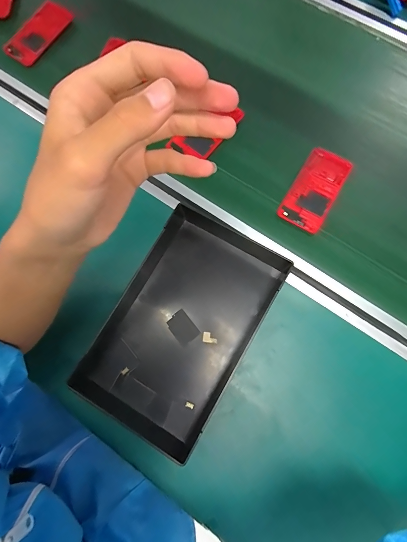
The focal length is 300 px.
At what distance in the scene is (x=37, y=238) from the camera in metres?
0.20

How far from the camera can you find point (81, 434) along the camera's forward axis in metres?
0.42

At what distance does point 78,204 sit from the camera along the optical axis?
17.0 centimetres

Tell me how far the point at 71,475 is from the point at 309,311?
1.200ft

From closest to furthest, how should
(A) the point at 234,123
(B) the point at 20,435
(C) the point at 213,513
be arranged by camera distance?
(A) the point at 234,123
(C) the point at 213,513
(B) the point at 20,435

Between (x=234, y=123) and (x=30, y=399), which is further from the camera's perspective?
(x=30, y=399)

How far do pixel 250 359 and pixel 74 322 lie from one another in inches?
9.38

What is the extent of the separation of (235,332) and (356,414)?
18.4 cm

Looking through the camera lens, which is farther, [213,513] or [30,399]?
[30,399]

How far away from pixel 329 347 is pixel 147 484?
0.32m

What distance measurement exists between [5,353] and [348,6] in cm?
73.8

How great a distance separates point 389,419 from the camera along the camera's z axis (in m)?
0.39

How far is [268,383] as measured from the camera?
0.39 meters

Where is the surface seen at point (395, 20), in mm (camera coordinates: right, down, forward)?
(324, -423, 511)

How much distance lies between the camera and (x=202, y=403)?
14.93 inches

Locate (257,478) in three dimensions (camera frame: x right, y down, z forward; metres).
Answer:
(0.065, 0.250, 0.370)

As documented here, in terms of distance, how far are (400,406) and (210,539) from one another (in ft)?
2.37

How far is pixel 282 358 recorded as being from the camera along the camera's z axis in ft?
1.30

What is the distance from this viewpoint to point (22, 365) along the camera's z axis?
0.32 meters

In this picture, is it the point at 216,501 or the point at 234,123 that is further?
the point at 216,501

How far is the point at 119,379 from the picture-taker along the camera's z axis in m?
0.38

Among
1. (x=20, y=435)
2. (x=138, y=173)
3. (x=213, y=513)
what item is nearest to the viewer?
(x=138, y=173)

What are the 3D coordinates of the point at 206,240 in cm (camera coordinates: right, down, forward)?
(0.4, -4.2, 40.8)
